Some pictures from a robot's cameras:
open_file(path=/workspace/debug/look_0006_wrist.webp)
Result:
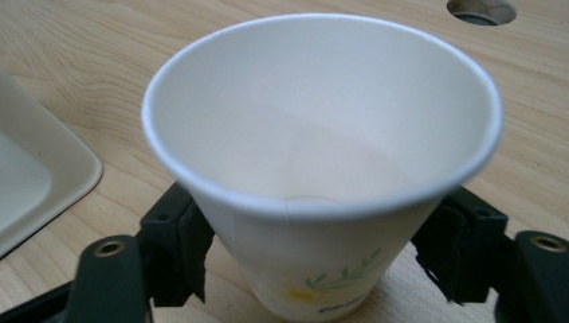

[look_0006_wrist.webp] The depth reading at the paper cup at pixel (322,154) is 3.8 inches.
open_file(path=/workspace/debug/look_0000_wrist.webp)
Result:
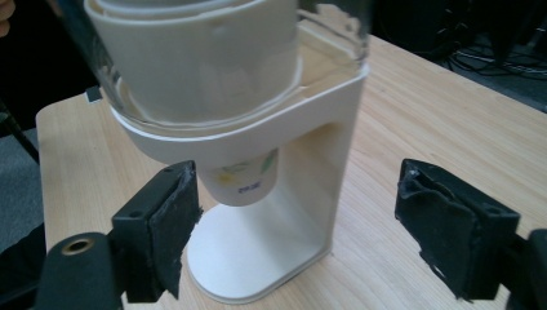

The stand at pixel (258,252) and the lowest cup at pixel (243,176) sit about 4.9 inches from each other.
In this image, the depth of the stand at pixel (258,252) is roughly 10.1 inches.
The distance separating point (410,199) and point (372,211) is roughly 8.6 inches.
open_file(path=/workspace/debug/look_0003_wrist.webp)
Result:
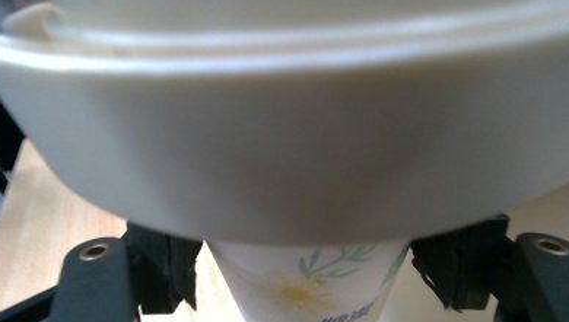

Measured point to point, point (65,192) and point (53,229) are 1.9 inches apart.
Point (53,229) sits 10.1 inches from the camera.
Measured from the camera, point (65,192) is 11.5 inches away.
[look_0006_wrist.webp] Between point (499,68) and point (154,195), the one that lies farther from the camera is point (499,68).
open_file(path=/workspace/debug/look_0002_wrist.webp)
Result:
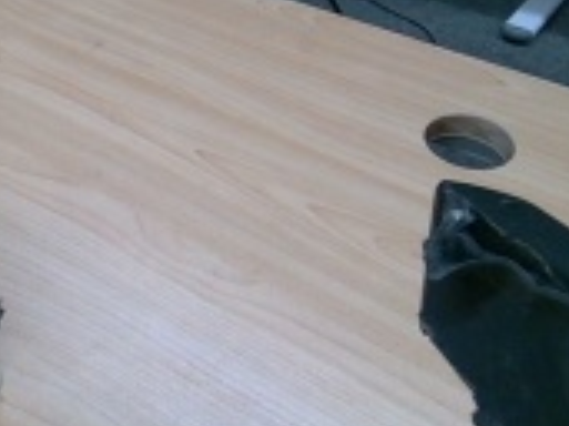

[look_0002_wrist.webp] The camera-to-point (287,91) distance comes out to 18.4 inches.
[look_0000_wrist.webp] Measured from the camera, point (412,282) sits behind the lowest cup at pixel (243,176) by 3.3 inches.
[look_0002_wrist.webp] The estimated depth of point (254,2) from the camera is 21.4 inches.
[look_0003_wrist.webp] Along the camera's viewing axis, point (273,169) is 1.8 inches out.
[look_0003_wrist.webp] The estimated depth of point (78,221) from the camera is 10.4 inches.
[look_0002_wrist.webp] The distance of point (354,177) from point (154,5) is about 8.9 inches.
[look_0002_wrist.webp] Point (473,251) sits 3.7 inches from the camera.
